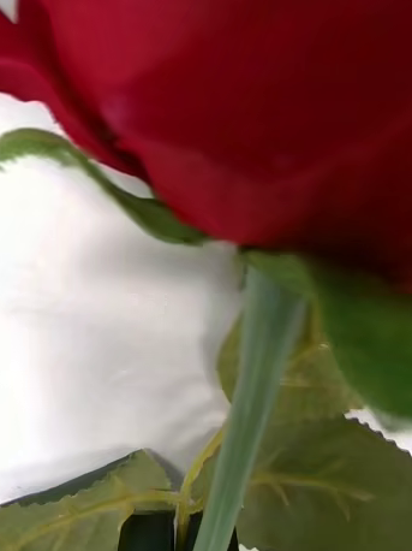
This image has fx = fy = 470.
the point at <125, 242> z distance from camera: 95 millimeters
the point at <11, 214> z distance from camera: 94 millimeters
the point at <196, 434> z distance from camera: 106 millimeters
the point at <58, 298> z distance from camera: 98 millimeters
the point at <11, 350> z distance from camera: 101 millimeters
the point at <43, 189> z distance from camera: 92 millimeters
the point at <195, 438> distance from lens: 106 millimeters
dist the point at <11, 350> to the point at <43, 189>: 36 millimeters
